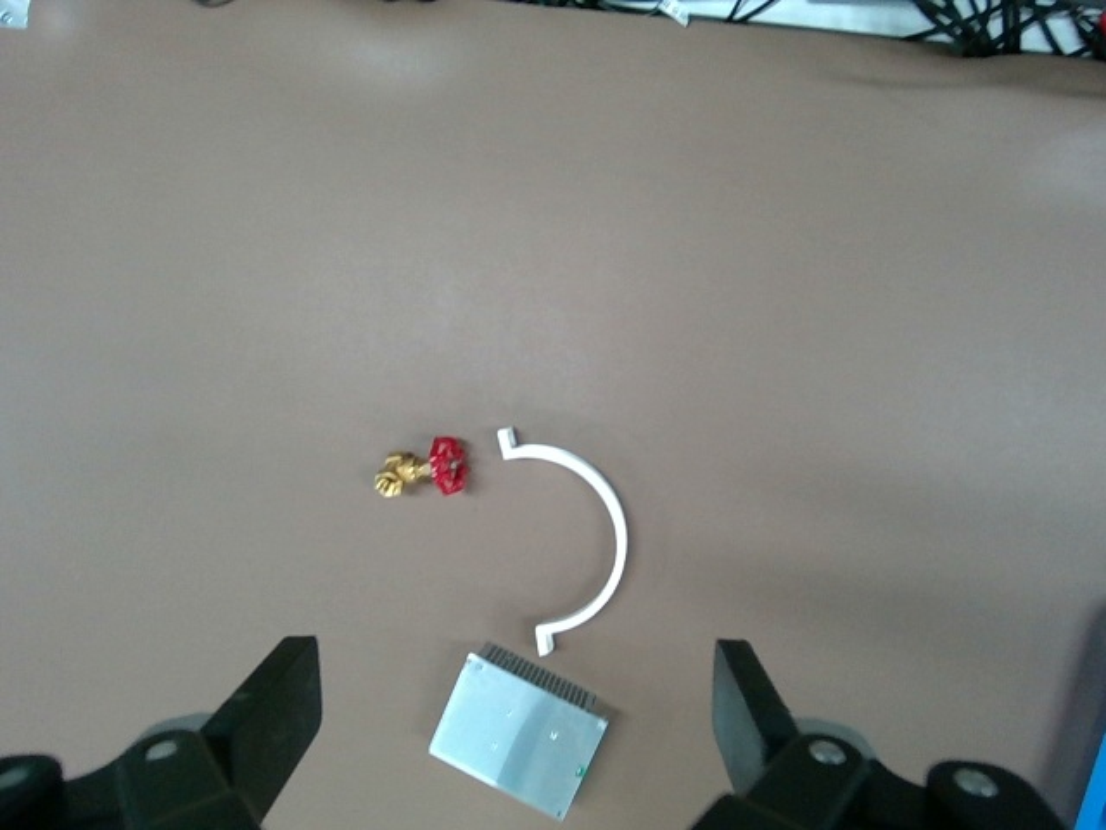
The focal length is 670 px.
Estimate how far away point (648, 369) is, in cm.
57.5
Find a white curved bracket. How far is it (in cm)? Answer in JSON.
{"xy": [621, 536], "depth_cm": 56.8}
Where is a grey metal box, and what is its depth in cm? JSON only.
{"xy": [519, 734], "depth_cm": 56.5}
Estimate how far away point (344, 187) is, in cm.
61.2
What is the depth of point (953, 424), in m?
0.540
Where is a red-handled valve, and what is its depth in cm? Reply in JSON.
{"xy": [425, 469], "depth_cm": 58.5}
